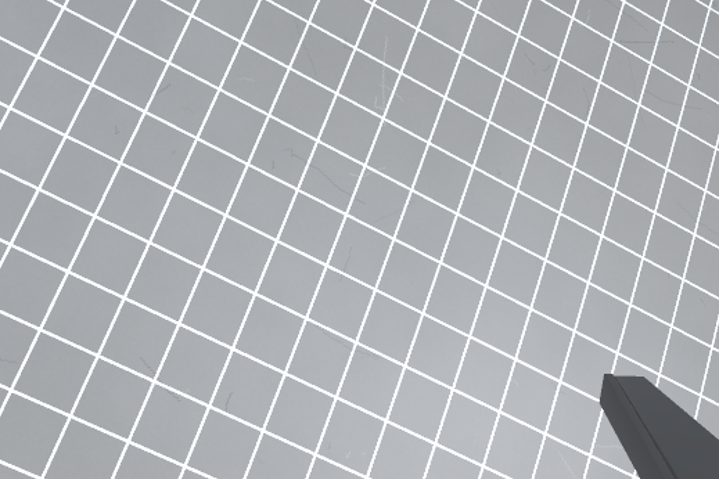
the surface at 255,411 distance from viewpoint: 9.4 inches
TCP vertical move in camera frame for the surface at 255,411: down
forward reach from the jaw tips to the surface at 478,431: 3.8 inches
